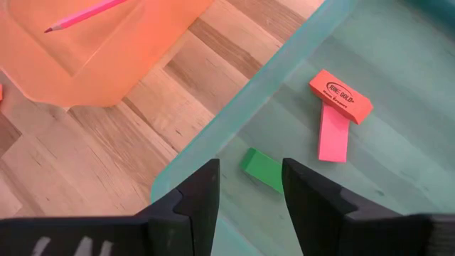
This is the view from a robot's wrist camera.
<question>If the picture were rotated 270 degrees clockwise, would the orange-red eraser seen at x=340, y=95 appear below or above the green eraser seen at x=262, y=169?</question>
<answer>above</answer>
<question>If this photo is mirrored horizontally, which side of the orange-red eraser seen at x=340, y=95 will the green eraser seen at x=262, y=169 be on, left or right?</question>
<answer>right</answer>
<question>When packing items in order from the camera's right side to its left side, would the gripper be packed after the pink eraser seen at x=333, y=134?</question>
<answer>yes</answer>
